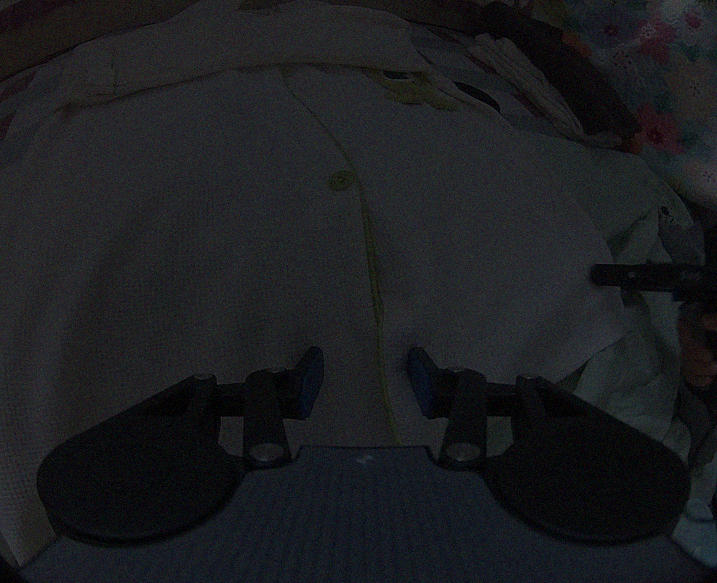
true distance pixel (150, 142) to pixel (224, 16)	29.7 cm
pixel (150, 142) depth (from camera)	20.3 cm
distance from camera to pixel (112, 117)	21.5 cm
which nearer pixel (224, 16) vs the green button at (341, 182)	the green button at (341, 182)
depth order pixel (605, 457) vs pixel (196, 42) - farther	pixel (196, 42)
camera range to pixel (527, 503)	4.1 cm
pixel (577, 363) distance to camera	20.0 cm
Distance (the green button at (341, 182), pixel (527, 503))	19.0 cm
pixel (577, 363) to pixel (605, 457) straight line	19.0 cm
